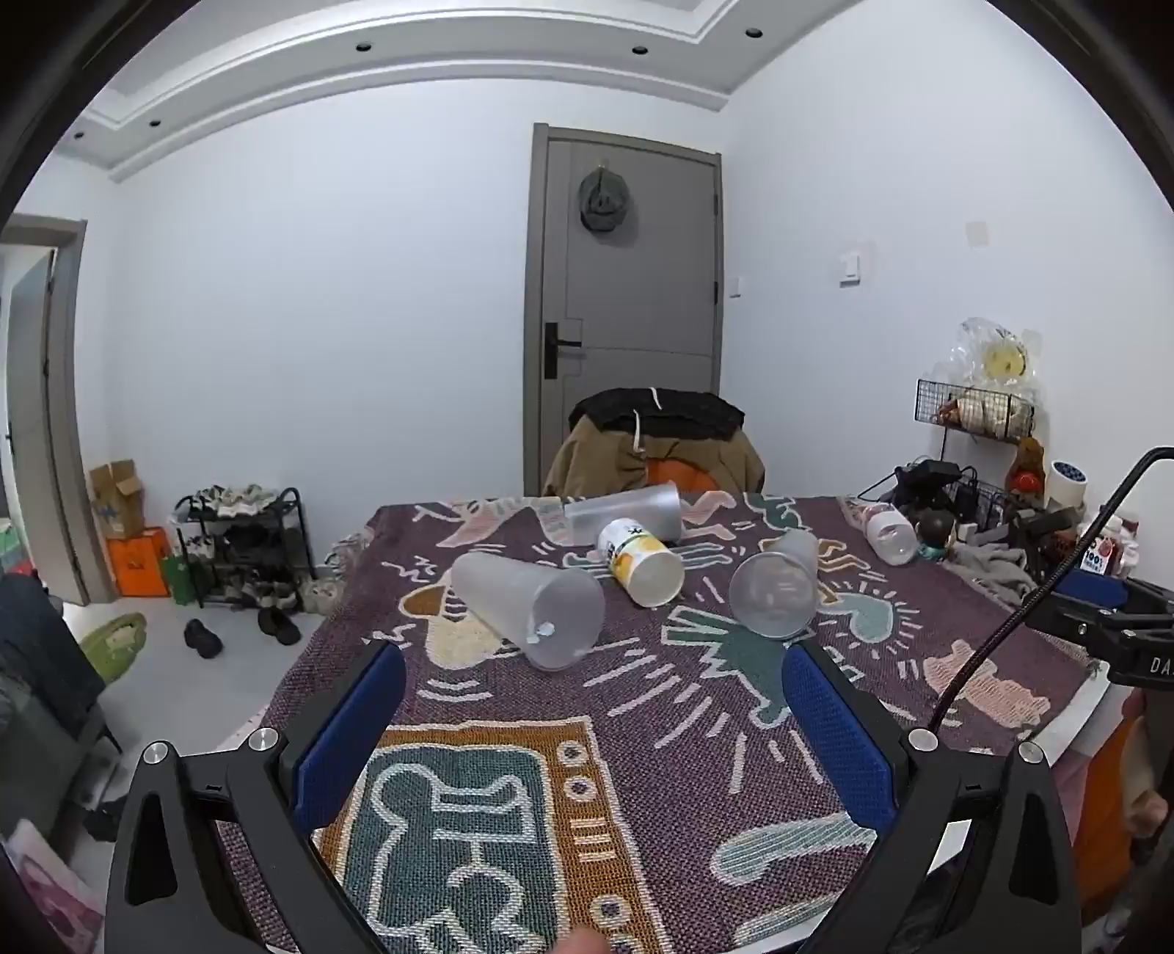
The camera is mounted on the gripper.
Input: Which way, right or left in the image, would the frosted plastic cup at 548,610 be shoved if the frosted translucent cup at 776,584 were pushed straight into it?
Output: Left.
Input: After img = np.fliplr(img), which side of the frosted plastic cup at 548,610 is the frosted translucent cup at 776,584 on, left or right?
Output: Left.
